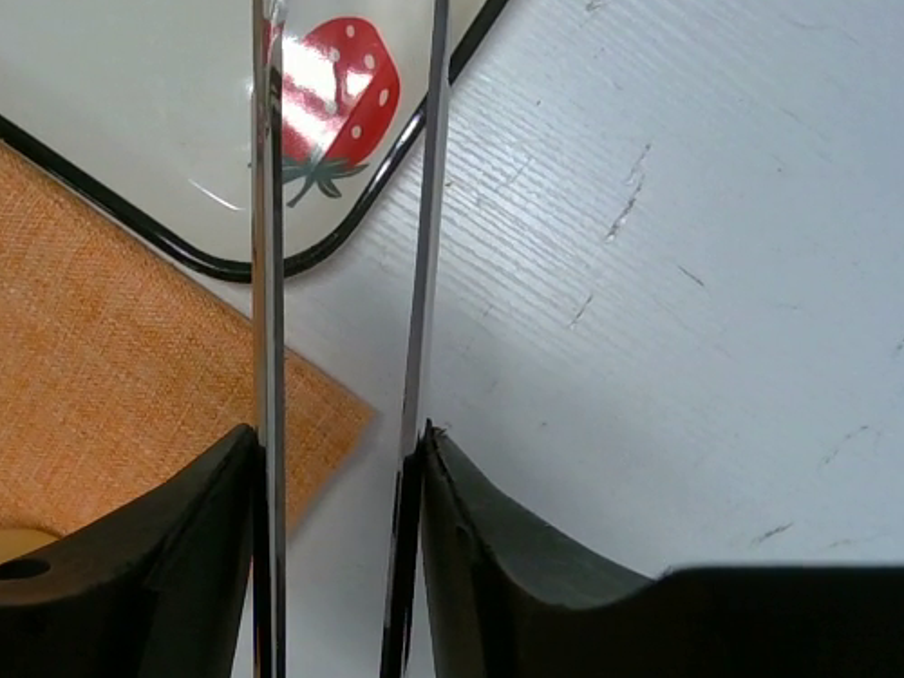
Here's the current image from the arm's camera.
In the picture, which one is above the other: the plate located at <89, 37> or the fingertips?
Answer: In the picture, the plate located at <89, 37> is above the fingertips.
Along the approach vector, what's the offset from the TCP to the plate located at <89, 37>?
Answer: It's 16.0 cm.
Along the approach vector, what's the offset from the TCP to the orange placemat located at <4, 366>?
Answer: It's 8.0 cm.
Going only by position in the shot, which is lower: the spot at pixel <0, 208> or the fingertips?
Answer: In the shot, the fingertips appear lower than the spot at pixel <0, 208>.
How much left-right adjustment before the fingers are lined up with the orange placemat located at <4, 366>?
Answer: It comes to 12.8 cm left.
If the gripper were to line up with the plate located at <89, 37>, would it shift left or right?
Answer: Left, I think.
